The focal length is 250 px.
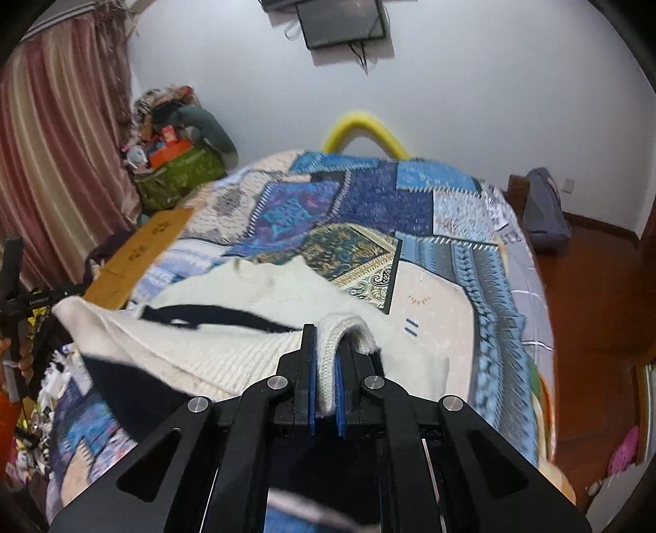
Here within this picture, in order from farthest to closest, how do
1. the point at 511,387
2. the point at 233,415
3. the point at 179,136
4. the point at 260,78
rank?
the point at 179,136 > the point at 260,78 > the point at 511,387 > the point at 233,415

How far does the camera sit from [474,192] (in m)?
0.45

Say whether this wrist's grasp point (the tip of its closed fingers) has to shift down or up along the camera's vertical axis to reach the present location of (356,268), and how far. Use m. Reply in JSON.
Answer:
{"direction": "up", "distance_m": 0.041}

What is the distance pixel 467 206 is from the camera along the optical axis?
1.403 ft

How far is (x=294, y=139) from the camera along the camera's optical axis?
4.373 feet

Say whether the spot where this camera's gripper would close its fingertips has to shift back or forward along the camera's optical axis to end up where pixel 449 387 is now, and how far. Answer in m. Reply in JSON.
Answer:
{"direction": "forward", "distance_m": 0.050}

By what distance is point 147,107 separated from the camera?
44.23 inches

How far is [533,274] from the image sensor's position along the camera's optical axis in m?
0.32

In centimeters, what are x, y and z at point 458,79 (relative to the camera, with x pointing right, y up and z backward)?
(64.4, 89.8, -78.4)

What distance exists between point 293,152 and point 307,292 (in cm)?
60.8

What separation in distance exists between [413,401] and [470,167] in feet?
4.58

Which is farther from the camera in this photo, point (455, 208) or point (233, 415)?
point (455, 208)

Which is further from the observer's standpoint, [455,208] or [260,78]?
[260,78]

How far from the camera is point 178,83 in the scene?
46.88 inches

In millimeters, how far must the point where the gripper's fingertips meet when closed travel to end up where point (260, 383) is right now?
58

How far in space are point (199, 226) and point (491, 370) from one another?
67.5cm

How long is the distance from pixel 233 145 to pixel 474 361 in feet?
5.73

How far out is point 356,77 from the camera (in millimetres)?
965

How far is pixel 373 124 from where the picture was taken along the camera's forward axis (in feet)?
3.63

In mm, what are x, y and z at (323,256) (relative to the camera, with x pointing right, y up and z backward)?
(5, 21, -338)

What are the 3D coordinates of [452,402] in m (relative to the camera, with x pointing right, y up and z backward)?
(0.041, -0.040, -0.063)

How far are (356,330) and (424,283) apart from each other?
17.6 cm

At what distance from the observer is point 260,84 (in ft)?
3.67

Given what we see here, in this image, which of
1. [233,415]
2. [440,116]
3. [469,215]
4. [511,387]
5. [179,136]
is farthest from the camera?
[179,136]

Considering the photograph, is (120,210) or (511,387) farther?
(120,210)

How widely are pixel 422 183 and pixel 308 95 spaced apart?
39.79 inches

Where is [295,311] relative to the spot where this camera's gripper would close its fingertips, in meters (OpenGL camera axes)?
(-0.025, -0.003, -0.124)
